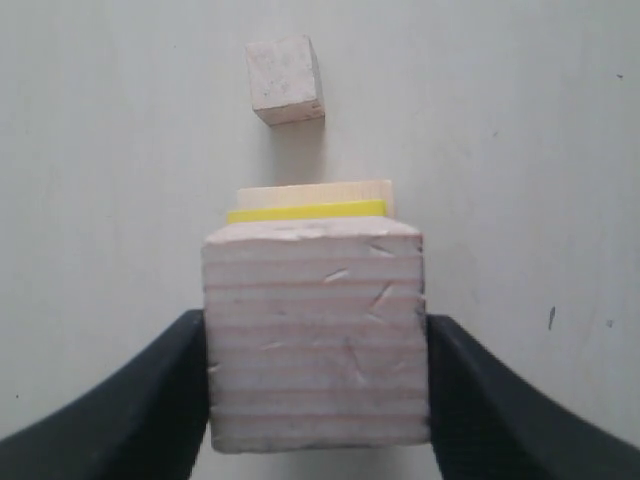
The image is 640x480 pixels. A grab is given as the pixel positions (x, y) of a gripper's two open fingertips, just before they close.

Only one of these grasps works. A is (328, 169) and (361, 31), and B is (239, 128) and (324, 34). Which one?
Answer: B

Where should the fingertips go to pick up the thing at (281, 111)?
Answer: [[244, 96], [337, 80]]

